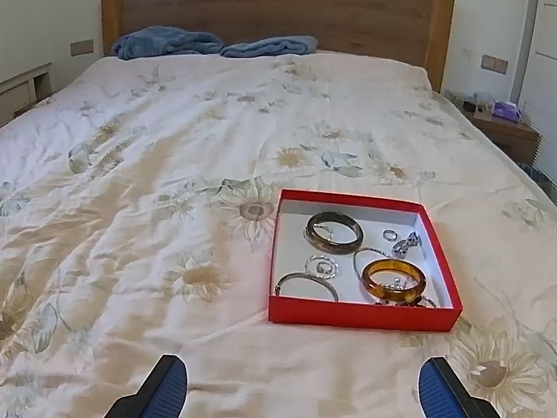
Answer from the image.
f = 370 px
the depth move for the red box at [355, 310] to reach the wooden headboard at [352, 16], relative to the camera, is farther
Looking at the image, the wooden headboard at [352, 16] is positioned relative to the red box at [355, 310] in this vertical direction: up.
